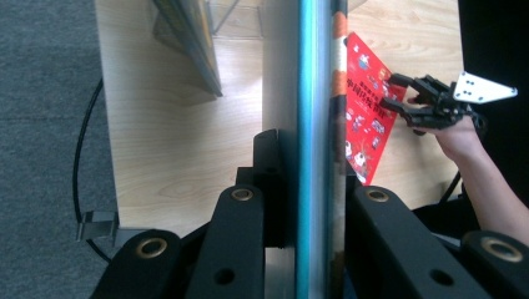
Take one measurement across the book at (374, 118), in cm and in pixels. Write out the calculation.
Real size: about 23.4 cm
Edges: (374, 176), (376, 55)
Apparent size = sqrt((376 - 374)^2 + (176 - 55)^2) = 121 px
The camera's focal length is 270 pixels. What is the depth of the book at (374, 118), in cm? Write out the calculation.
Depth = focal length * real size / apparent size = 270 * 23.4 / 121 = 52.2 cm
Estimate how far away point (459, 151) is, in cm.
48.5
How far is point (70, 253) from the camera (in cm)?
82.7
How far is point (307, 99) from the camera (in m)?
0.066
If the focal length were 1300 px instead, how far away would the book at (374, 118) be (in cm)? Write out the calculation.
Depth = focal length * real size / apparent size = 1300 * 23.4 / 121 = 251.4 cm
